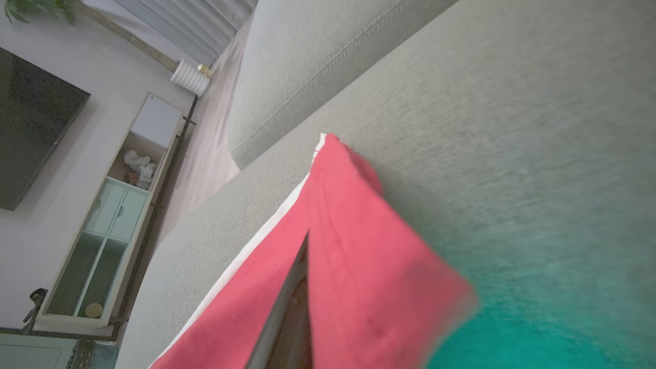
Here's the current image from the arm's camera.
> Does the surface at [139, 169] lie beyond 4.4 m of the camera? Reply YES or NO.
NO.
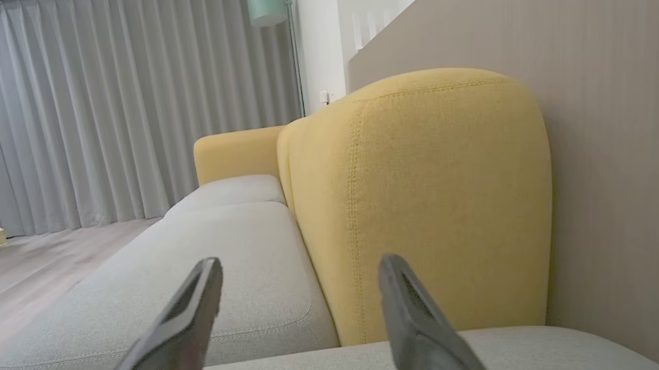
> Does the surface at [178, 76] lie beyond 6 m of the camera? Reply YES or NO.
NO.
